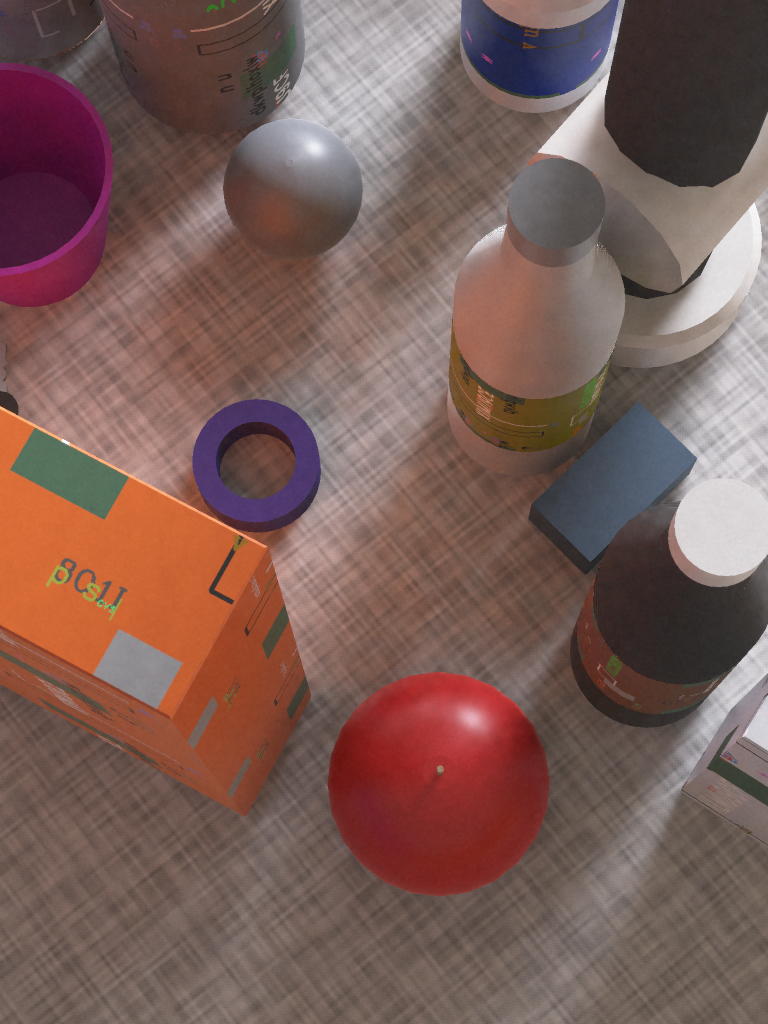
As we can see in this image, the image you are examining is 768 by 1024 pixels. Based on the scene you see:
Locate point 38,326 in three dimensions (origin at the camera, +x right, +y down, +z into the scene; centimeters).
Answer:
(-14.3, -7.7, 92.7)

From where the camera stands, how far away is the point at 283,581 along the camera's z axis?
2.957 ft

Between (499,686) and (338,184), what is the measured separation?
0.210m

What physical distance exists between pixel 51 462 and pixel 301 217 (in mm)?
291

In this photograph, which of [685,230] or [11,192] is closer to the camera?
[685,230]

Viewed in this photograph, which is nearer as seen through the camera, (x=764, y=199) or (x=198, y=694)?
(x=198, y=694)

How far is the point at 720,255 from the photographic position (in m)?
0.894

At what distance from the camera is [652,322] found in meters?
0.888

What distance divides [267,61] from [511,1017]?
38.8 cm

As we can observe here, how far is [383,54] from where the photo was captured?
95.2 cm

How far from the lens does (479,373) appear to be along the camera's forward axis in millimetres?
796

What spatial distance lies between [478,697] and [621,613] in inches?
3.83

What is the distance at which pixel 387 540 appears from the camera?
0.905 meters

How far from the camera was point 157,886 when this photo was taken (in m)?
0.874

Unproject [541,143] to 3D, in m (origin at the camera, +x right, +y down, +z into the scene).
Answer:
(0.066, -0.155, 0.942)

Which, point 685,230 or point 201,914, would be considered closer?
point 685,230

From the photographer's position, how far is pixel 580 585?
90.0 centimetres
